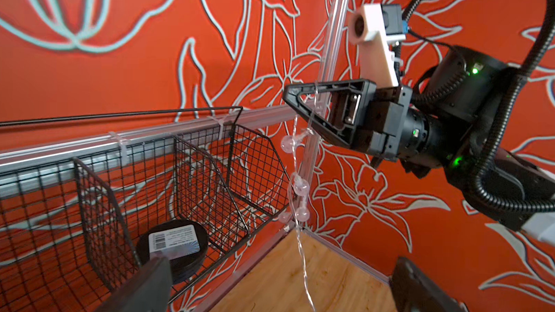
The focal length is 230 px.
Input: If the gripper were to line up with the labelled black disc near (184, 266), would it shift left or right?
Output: Left.
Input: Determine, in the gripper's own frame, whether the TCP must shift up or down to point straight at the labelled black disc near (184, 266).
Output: Down.
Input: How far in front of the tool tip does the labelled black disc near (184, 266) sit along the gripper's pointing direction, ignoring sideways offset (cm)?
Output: 10.9 centimeters.
